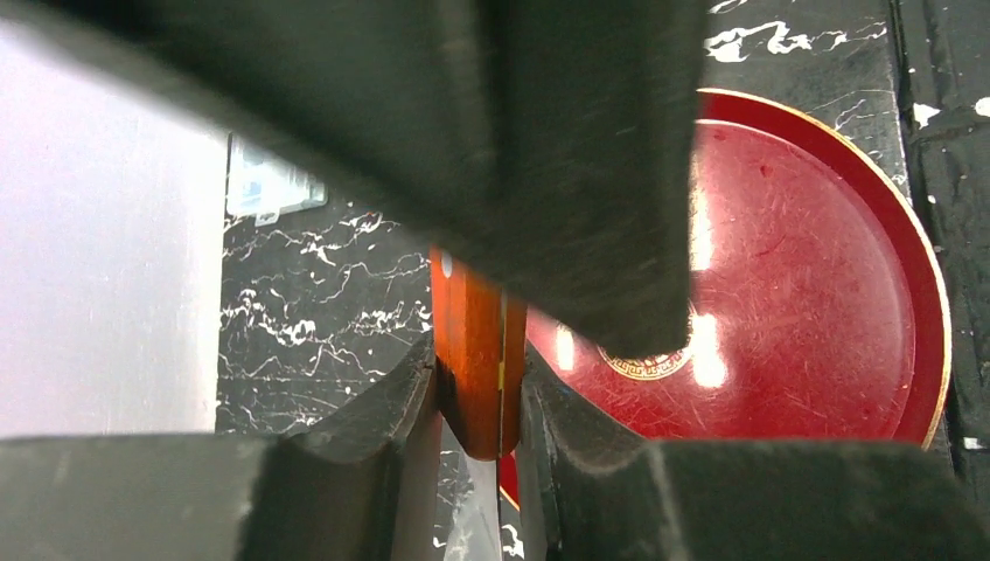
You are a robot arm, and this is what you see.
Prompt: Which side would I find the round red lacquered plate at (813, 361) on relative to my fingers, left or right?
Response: right

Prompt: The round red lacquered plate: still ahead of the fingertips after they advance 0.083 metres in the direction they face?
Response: no

